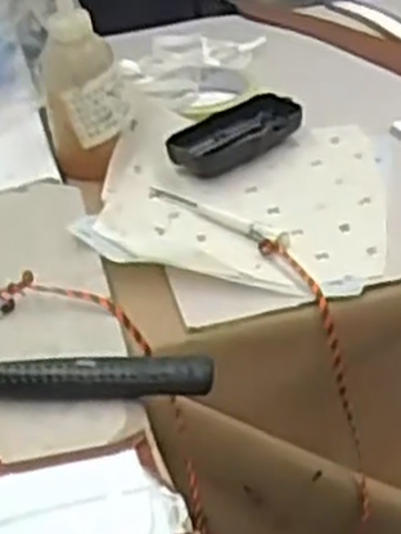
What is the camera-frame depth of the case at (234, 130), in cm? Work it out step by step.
Opposite edges: (175, 165), (299, 103)
Real span across the view ~ 10.9 cm
Span in the image = sqrt((299 - 175)**2 + (165 - 103)**2) = 139 px
Focal length ~ 960 px
Distance from the camera = focal length * real span / span in the image = 960 * 10.9 / 139 = 75.3 cm
